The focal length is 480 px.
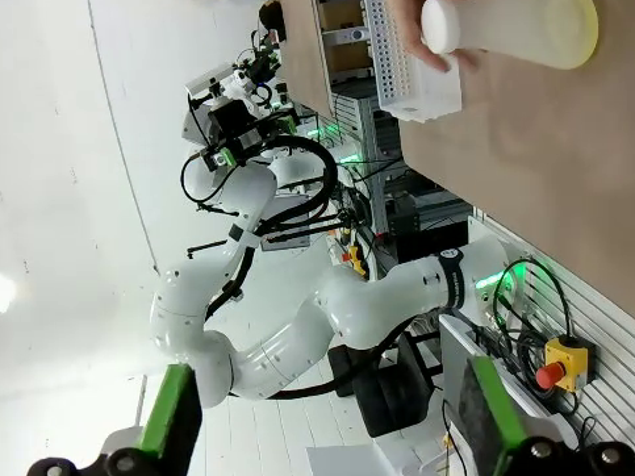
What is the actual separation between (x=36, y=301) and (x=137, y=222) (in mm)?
1514

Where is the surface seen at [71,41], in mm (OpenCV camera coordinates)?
(-2295, -1852, 3792)

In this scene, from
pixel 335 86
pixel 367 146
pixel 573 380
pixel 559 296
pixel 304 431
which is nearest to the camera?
pixel 573 380

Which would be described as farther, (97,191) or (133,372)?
(97,191)

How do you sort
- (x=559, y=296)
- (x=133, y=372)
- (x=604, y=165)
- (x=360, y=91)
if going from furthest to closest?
1. (x=133, y=372)
2. (x=360, y=91)
3. (x=559, y=296)
4. (x=604, y=165)

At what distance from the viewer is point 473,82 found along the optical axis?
66.7 centimetres

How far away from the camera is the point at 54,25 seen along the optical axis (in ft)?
12.10

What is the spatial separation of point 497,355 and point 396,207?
49.92 inches

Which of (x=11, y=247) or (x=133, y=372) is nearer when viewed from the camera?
(x=133, y=372)

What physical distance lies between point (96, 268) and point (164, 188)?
45.01 inches

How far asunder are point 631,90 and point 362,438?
2.98m

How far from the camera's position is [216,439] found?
119.58 inches

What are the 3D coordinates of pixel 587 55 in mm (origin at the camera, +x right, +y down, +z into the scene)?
(274, -185, 406)

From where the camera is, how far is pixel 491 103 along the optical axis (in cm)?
63.7

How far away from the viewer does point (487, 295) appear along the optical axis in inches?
36.21

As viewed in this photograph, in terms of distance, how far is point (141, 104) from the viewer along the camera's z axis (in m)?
4.19

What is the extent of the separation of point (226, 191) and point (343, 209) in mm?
1662

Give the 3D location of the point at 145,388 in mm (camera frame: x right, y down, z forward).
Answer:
(-1411, 1233, 3602)

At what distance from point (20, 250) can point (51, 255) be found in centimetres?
36.7

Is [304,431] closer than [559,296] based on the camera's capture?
No

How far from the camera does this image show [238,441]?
3018 millimetres

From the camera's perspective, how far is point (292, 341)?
910mm

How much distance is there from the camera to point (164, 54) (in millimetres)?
4073
